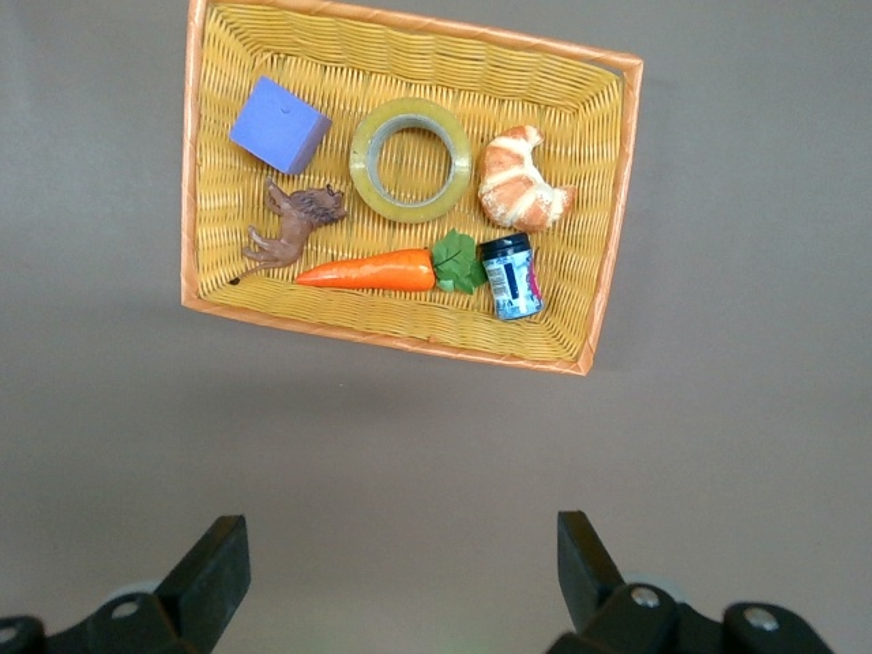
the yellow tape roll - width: 10.9 cm
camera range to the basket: 48.9 cm
